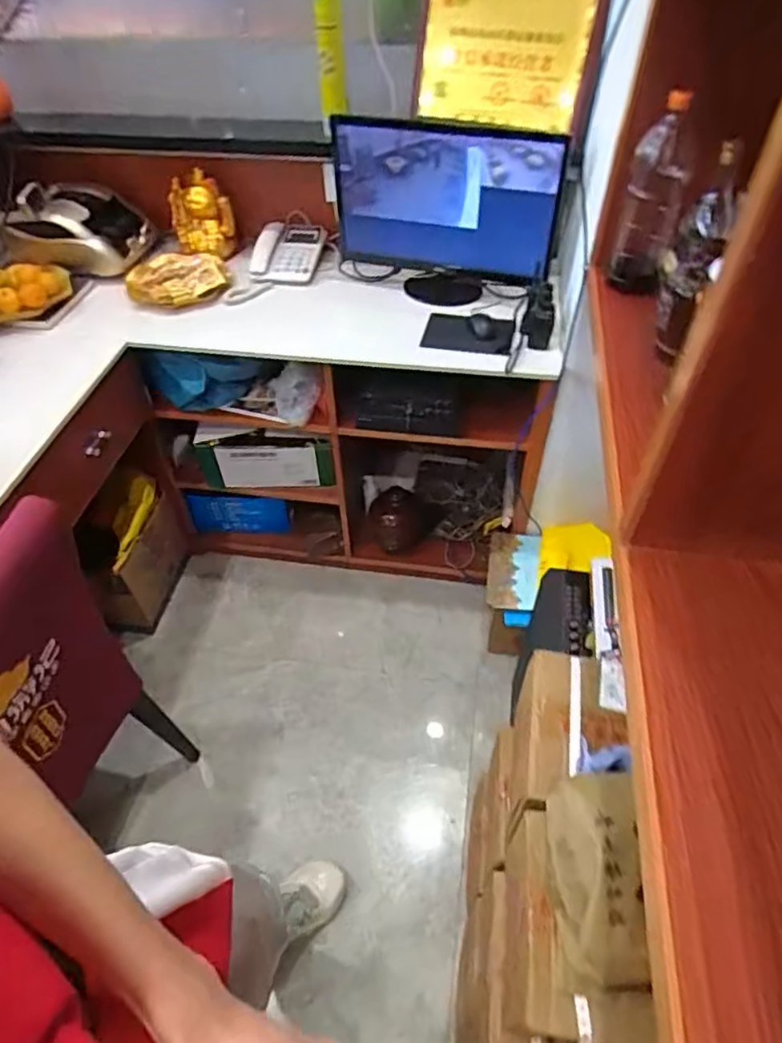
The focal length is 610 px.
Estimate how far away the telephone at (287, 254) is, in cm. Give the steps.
Edges: (251, 253), (322, 253)
Physical size across the view ≈ 18.0 cm
Apparent size = 322 - 251 = 71 px
Distance from the camera = focal length · physical size / apparent size = 610 · 18.0 / 71 = 154.6 cm
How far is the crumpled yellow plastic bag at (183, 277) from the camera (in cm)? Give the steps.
Edges: (124, 281), (229, 281)
Physical size across the view ≈ 26.0 cm
Apparent size = 229 - 124 = 105 px
Distance from the camera = focal length · physical size / apparent size = 610 · 26.0 / 105 = 151.0 cm
